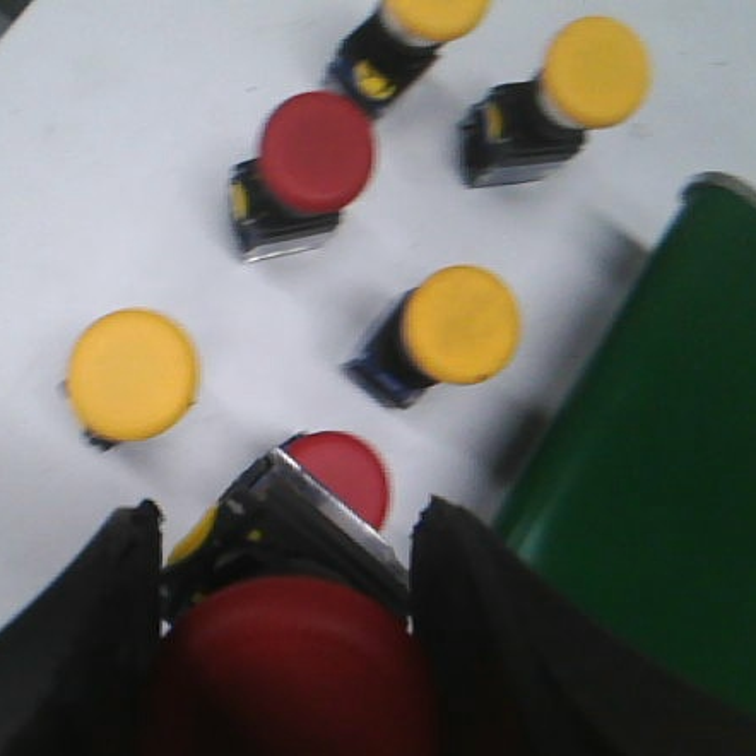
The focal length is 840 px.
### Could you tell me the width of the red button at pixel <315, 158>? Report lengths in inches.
1.4 inches

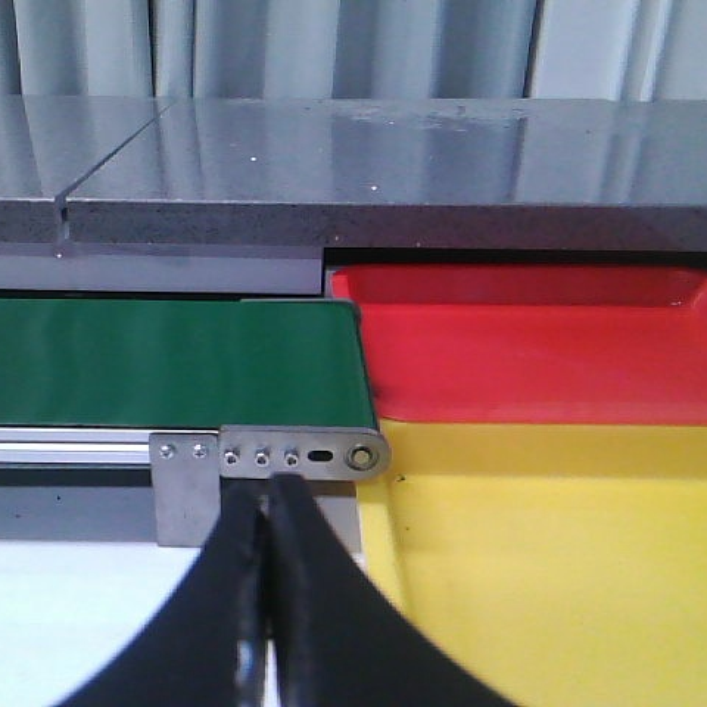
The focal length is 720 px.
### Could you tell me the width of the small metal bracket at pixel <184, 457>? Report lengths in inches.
1.3 inches

